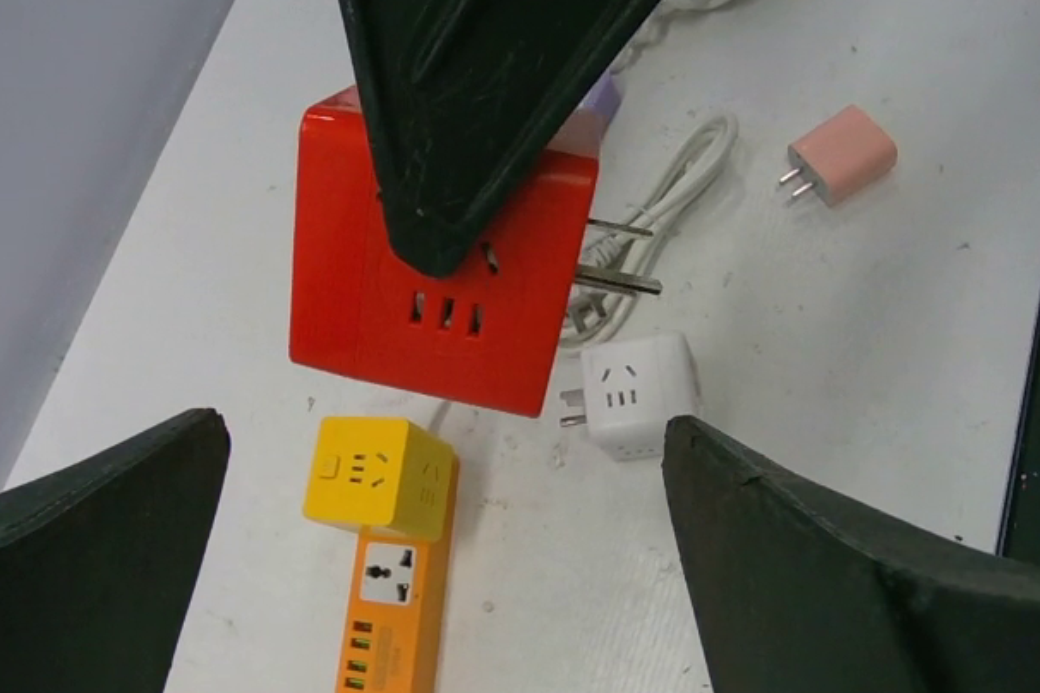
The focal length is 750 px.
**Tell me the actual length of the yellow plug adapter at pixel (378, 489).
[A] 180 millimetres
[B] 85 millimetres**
B

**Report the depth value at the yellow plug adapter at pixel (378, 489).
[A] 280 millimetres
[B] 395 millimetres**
B

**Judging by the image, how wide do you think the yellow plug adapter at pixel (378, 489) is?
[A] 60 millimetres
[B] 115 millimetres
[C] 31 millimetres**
A

